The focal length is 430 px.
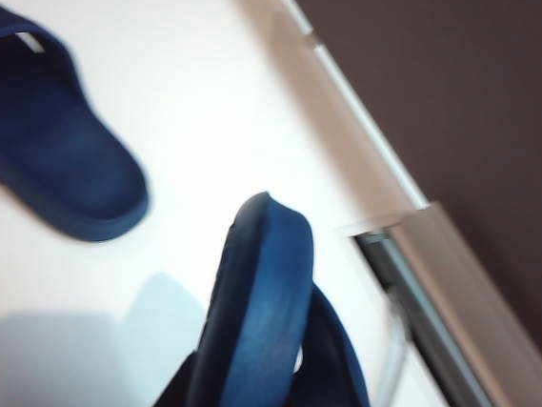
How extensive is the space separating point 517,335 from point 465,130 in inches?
8.66

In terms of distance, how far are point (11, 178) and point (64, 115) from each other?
0.216ft

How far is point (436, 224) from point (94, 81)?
1.287 feet

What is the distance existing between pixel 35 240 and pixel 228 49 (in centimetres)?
34.5

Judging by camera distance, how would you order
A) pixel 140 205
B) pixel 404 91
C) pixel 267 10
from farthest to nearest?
1. pixel 267 10
2. pixel 404 91
3. pixel 140 205

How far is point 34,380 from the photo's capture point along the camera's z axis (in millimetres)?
273

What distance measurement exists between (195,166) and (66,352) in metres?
0.200

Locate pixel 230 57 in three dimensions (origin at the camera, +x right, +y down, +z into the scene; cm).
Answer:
(-5.1, -18.4, 54.4)

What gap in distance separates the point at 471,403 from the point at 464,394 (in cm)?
1.2

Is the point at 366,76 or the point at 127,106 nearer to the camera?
the point at 127,106

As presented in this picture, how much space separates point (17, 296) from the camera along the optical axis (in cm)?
29.3

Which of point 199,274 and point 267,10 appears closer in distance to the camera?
point 199,274

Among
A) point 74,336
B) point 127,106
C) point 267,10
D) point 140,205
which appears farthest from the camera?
point 267,10

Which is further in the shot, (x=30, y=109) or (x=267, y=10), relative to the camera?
(x=267, y=10)

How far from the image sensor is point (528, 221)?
0.439m

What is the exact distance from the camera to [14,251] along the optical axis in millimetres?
306

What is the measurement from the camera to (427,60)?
497 millimetres

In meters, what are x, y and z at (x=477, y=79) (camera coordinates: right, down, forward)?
(0.217, -0.130, 0.454)

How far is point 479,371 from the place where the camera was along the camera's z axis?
46.6 centimetres

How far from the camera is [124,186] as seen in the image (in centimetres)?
34.4

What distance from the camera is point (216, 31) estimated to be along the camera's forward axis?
55.7cm

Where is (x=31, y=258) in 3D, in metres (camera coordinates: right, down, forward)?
(-0.169, 0.039, 0.309)

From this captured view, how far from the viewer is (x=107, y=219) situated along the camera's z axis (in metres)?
0.328
